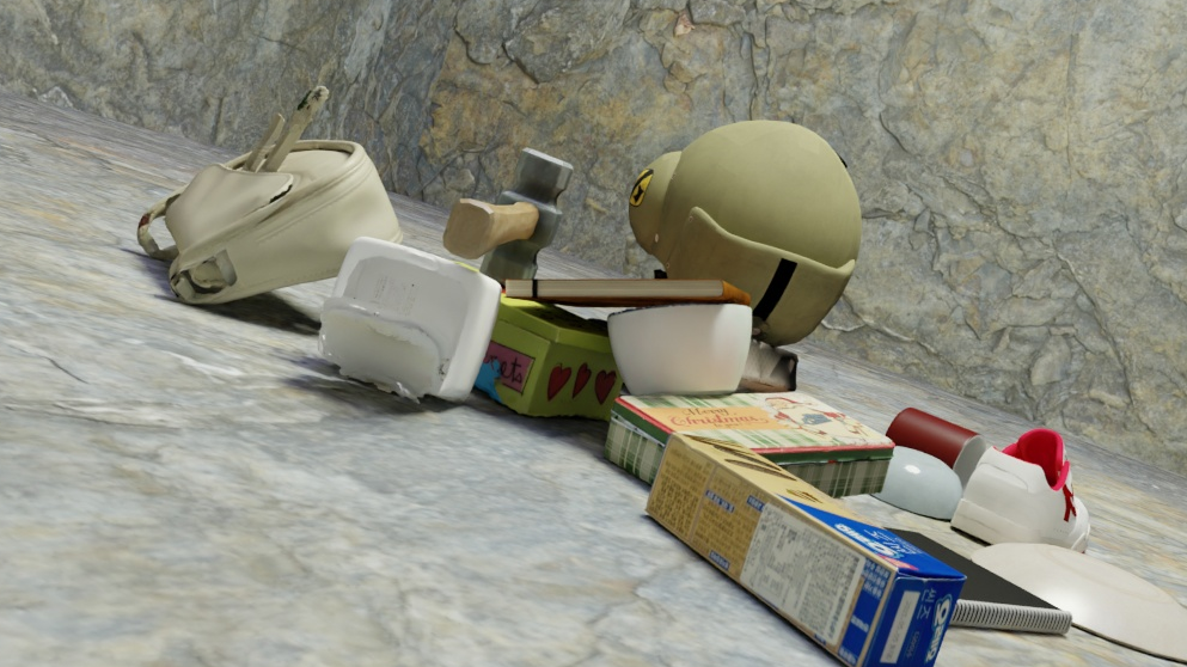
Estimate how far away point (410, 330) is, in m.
0.693
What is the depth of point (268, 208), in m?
0.841
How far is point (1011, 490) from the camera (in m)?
0.981
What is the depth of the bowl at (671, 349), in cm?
86.1
